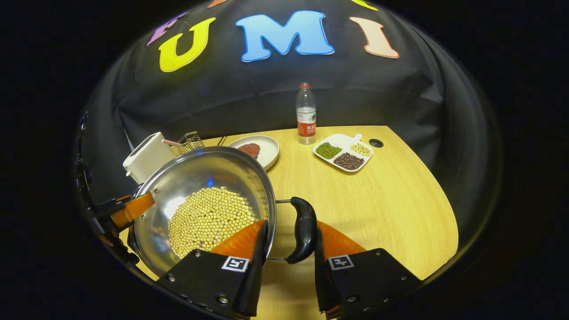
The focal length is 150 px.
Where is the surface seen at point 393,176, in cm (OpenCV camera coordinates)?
(29.8, 4.1, 30.9)

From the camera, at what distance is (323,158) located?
15.27 inches

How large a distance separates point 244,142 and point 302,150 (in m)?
0.215

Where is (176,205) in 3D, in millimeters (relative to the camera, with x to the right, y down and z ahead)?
(-219, 95, 213)

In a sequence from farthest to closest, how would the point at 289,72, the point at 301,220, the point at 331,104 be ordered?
the point at 331,104 → the point at 289,72 → the point at 301,220

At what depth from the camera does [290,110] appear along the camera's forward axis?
535 millimetres

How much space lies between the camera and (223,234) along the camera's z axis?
17.2 centimetres

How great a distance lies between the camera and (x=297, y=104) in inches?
15.78

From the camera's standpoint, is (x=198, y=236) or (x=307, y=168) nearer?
(x=198, y=236)

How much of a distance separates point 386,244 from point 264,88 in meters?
0.645

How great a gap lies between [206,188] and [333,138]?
0.411 meters

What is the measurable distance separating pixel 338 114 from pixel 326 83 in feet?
0.516

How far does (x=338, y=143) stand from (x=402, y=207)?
297 millimetres

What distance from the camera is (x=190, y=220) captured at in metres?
0.192

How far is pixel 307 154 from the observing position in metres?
0.438

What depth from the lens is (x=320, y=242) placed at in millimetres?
94

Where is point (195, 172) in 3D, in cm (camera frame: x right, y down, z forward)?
(-17.5, 1.9, 24.0)

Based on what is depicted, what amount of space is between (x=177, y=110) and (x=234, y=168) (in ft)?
1.980

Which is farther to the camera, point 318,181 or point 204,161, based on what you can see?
point 318,181

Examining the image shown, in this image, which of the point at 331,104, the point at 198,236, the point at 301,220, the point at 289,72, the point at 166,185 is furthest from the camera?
the point at 331,104

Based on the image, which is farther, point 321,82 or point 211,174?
point 321,82

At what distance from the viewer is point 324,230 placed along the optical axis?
0.113m

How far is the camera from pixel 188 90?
1.465 feet
